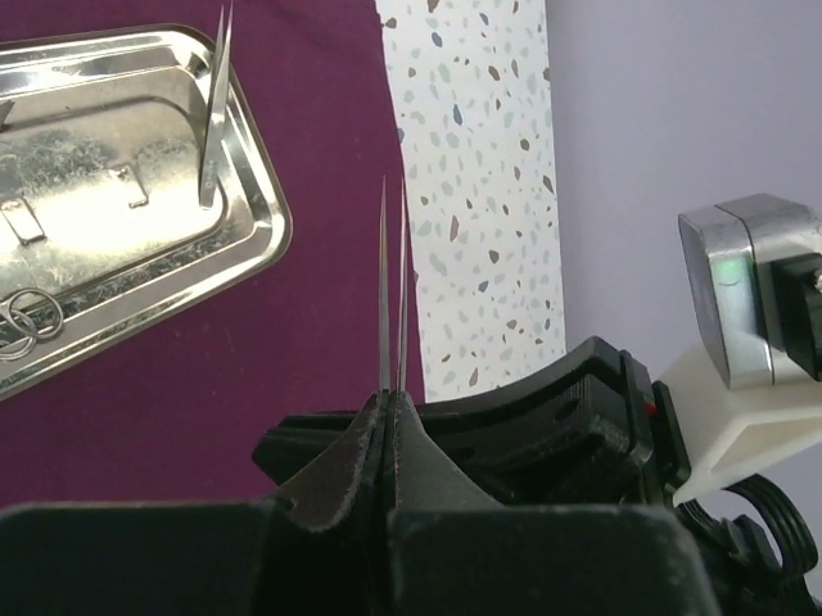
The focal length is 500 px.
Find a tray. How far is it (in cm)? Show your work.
Location: (107, 230)
Endpoints: (145, 28), (145, 326)
Size in the image = 326 − 28 = 298 px
Real size ≈ 18.5 cm
Distance = focal length × real size ÷ size in the image = 500 × 18.5 ÷ 298 = 31.0 cm
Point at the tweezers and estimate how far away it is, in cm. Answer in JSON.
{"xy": [221, 64], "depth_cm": 33.9}
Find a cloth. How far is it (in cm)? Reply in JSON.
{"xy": [161, 417], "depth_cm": 33.1}
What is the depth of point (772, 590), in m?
0.143
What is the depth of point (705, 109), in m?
0.554
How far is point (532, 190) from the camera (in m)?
0.621
